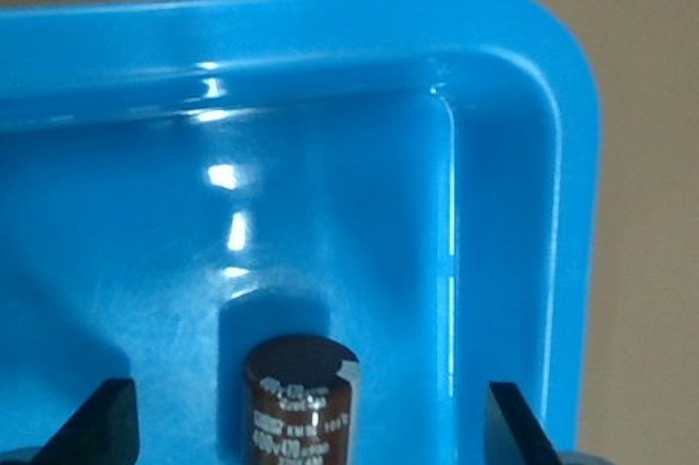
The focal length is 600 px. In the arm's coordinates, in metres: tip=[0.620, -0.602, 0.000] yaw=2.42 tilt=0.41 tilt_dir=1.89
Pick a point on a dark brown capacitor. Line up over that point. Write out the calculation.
Dark brown capacitor: at (303, 377)
Spot straight below the gripper: (310, 417)
Offset right in the picture ≈ -0.006 m
Offset up in the picture ≈ 0.024 m
Picture right, in the arm's axes = (cos(yaw), sin(yaw)) = (cos(2.42), sin(2.42)) = (-0.751, 0.661)
Picture up, in the arm's axes = (-sin(yaw), cos(yaw)) = (-0.661, -0.751)
Move = offset right · picture right + offset up · picture up = -0.006 · (-0.751, 0.661) + 0.024 · (-0.661, -0.751) = (-0.011, -0.022) m
New position = tip + move = (0.620, -0.602) + (-0.011, -0.022) = (0.609, -0.624) m
Distance to move = √((-0.011)² + (-0.022)²) = 0.025 m
Lined up before the move (within 0.02 m)? 0.025 ≥ 0.02, so no
